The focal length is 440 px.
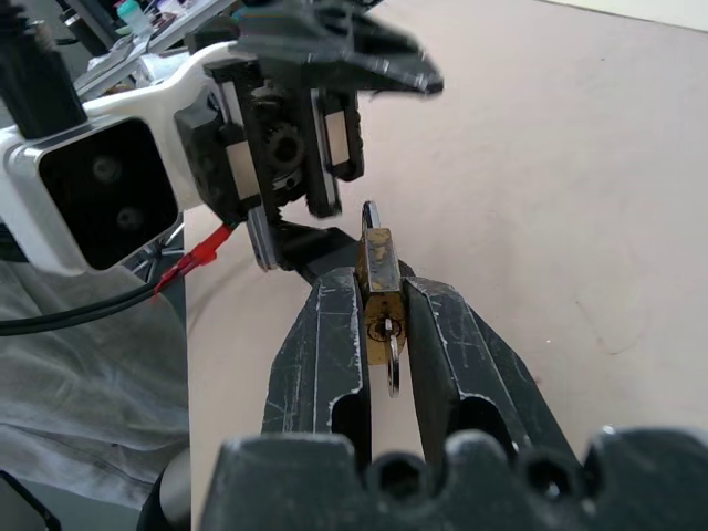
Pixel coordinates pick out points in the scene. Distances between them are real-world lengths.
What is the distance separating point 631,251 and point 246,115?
172mm

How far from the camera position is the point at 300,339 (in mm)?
71

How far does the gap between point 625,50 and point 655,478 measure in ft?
1.02

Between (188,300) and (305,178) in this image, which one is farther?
(188,300)

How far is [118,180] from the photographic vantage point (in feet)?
0.46

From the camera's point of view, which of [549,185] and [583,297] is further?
[549,185]

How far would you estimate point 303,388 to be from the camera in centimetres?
6.2

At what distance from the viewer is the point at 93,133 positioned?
0.13m

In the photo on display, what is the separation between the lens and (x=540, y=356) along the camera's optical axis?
18.4 centimetres

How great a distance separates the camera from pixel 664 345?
0.538 feet

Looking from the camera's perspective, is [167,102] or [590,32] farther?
[590,32]

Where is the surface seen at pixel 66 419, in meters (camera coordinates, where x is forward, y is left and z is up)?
(0.541, 0.351, -0.192)

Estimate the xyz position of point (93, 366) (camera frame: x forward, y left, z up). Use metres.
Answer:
(0.579, 0.340, -0.135)

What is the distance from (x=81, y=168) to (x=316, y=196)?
0.252 ft

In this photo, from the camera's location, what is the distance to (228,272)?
323mm

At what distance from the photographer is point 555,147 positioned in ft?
0.82

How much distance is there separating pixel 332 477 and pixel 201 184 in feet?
0.43

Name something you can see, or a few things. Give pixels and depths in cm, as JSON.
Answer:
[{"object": "brass padlock", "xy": [376, 267], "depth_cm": 9.9}, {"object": "key", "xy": [393, 363], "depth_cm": 9.7}]
